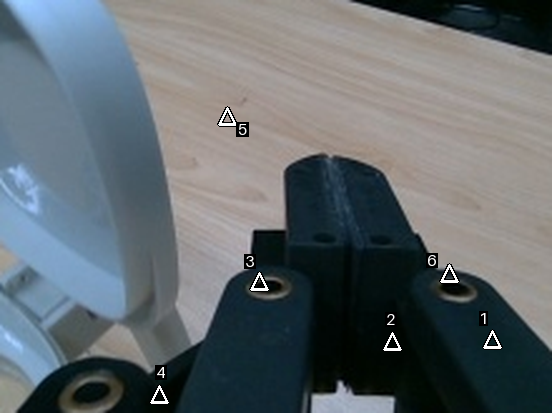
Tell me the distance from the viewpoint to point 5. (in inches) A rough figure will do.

approximately 14 in

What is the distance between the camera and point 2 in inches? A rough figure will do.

approximately 3 in

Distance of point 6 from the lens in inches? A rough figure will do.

approximately 3 in

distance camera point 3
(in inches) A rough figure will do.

approximately 3 in

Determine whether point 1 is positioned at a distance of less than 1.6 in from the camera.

no

